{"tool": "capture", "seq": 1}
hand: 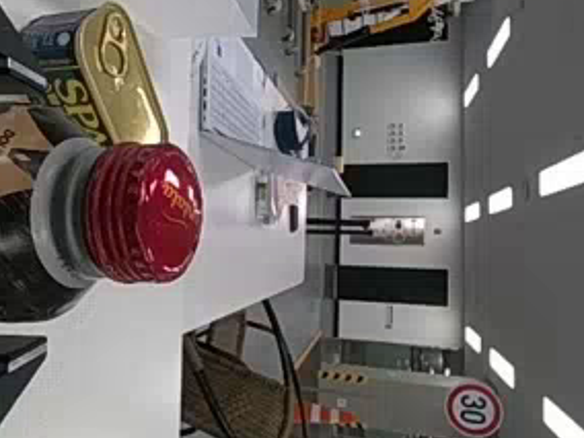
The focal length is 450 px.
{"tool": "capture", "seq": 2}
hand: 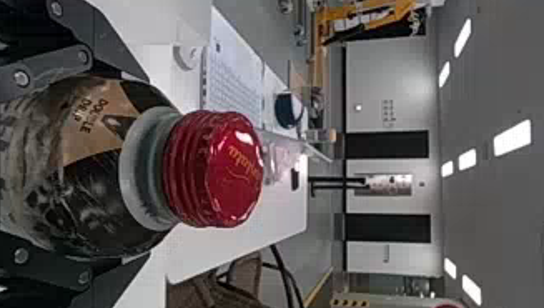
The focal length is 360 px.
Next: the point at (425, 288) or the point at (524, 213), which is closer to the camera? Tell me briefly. The nearer one is the point at (524, 213).
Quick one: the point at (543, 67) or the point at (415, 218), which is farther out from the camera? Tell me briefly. The point at (415, 218), it's more distant.
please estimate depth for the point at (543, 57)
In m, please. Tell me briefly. Maybe 3.34m.
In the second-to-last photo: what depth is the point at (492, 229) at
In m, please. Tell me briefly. Roughly 6.35m from the viewpoint.
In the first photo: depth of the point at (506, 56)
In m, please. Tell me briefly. About 5.87m from the camera.
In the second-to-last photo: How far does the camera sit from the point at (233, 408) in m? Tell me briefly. The camera is 1.23m from the point at (233, 408).
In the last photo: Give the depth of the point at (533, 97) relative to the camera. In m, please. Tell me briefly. Close to 3.52m.
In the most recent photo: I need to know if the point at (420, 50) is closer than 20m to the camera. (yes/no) yes
